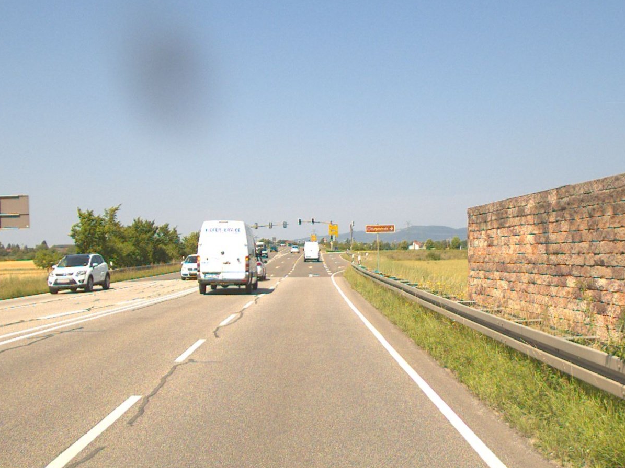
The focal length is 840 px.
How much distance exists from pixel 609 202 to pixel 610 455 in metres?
5.16

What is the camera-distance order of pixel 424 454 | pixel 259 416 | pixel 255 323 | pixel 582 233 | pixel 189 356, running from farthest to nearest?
pixel 255 323
pixel 189 356
pixel 582 233
pixel 259 416
pixel 424 454

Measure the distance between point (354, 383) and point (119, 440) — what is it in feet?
12.5

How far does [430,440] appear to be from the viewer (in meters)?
6.95

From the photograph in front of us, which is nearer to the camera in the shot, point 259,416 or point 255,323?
point 259,416

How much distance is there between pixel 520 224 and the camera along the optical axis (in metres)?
14.5

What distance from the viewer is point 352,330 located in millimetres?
16622

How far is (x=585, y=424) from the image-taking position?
22.0 ft

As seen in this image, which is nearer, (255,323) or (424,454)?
(424,454)

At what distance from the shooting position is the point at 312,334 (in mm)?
15992

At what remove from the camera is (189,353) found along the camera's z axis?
12937 mm

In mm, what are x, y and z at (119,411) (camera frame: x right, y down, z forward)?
(-1863, 1634, 8149)

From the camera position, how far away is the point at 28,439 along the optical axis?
6.94 meters

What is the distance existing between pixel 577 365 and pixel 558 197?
5.65 meters

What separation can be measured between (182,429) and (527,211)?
838 centimetres

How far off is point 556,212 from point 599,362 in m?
6.00

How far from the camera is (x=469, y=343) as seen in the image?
11624 millimetres

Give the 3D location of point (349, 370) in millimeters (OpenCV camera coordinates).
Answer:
(490, 1706, 11043)

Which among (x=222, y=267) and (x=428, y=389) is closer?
(x=428, y=389)

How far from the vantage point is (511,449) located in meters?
6.57

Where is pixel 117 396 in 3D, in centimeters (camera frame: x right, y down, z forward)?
(-209, 167, 905)

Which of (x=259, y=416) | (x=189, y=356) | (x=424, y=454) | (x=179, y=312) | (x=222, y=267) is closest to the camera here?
(x=424, y=454)

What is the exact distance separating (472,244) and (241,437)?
11.4 metres
